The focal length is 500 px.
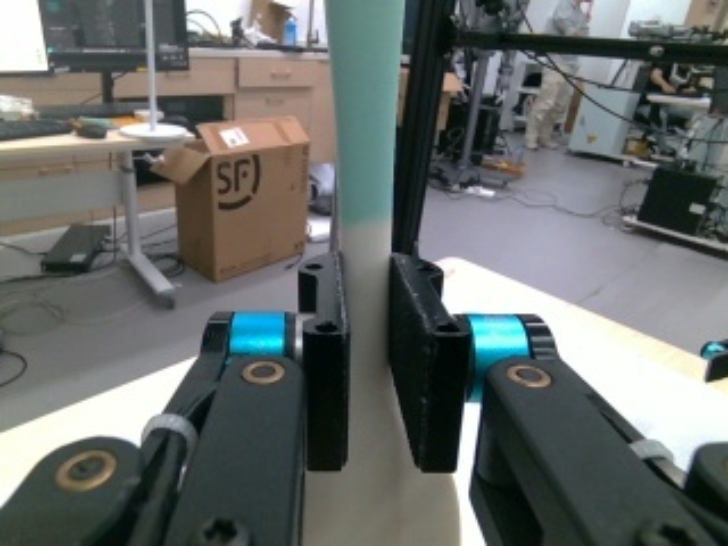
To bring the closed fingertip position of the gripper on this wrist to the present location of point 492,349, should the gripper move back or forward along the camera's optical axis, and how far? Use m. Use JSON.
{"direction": "back", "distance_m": 0.034}

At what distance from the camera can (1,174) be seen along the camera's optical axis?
1.673m

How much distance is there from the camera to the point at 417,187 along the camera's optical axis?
1586 mm

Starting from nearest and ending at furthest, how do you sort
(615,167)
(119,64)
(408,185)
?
(408,185), (119,64), (615,167)

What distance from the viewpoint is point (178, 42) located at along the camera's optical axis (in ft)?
5.849

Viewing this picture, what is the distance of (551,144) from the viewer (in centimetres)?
562.2

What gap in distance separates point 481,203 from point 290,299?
2043 millimetres

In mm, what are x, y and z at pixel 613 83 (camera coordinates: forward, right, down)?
(5175, 2485, -1908)

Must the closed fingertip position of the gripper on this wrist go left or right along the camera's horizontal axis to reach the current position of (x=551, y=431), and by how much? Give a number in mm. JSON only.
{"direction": "right", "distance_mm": 23}

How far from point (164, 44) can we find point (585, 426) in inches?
80.35

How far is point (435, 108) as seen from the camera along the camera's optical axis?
1.500m

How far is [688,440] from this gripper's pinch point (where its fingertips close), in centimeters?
53.4

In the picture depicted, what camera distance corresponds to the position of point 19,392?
4.318 feet

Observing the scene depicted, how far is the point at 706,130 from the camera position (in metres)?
3.226

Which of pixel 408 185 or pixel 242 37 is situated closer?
pixel 408 185

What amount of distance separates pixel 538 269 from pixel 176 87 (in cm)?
212.9

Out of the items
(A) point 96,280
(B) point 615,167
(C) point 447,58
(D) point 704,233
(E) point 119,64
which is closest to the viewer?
(C) point 447,58

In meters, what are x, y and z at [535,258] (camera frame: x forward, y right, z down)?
(2.761, 0.920, -0.080)

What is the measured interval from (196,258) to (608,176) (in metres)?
4.030

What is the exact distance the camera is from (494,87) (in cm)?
465.3

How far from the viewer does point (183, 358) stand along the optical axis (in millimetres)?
1554

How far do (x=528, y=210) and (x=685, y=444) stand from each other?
10.554ft

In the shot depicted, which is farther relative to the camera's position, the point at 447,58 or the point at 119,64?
the point at 119,64

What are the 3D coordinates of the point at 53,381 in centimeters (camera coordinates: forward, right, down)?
(137.9, -92.0, 32.1)

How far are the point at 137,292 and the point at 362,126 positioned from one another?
6.599 feet

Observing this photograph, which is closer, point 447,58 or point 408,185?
point 447,58

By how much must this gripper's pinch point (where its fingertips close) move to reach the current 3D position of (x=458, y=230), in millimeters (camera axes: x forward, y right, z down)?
(2921, 560, -260)
